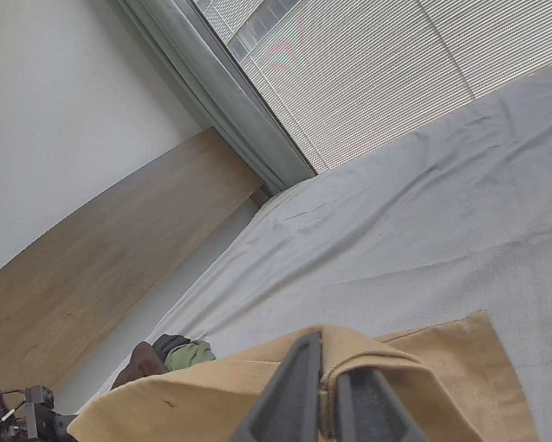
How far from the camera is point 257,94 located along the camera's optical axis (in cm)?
125.1

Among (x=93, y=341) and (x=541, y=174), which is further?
(x=93, y=341)

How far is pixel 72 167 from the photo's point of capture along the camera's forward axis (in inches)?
39.11

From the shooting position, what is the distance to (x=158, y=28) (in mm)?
1112

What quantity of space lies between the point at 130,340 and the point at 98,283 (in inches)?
8.59

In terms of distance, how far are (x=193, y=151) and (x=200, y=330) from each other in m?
0.849

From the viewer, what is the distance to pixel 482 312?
21.4 centimetres

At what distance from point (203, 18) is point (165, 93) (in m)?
0.421

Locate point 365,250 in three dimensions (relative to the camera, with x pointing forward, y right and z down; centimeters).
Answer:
(47.0, 15.3, 5.3)

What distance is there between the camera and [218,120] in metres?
1.276

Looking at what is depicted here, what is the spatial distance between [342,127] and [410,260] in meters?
0.880

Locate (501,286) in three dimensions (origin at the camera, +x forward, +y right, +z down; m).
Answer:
(0.227, 0.224, 0.074)

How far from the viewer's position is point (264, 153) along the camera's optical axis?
127.1 centimetres

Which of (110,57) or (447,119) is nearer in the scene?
(447,119)

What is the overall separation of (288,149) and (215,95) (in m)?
0.409

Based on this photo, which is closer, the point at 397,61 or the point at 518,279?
the point at 518,279

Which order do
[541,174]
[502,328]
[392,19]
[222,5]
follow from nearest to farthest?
[502,328] < [541,174] < [392,19] < [222,5]

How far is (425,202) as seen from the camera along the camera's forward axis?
450 mm

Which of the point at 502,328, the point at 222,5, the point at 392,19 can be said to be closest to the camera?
the point at 502,328

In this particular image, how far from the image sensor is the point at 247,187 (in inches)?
53.84

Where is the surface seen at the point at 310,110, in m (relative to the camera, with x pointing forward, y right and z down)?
(1.161, 0.142, -0.480)

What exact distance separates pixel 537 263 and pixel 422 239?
7.04 inches

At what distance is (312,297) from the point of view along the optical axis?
18.48 inches
